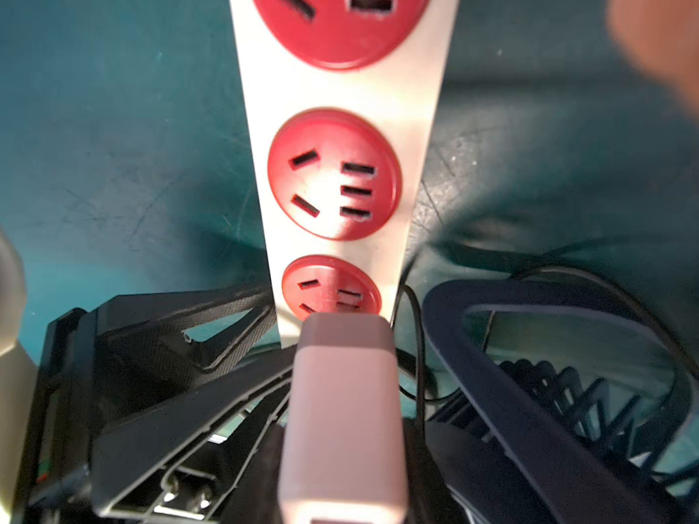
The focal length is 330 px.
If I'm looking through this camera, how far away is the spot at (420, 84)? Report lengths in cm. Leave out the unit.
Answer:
7.2
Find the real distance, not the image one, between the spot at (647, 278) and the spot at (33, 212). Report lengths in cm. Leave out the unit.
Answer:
27.1
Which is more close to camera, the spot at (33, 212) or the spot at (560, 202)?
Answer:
spot at (560, 202)
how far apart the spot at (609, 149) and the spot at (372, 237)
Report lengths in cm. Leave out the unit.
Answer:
6.9
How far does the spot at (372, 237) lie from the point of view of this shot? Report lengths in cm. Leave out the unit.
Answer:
9.8
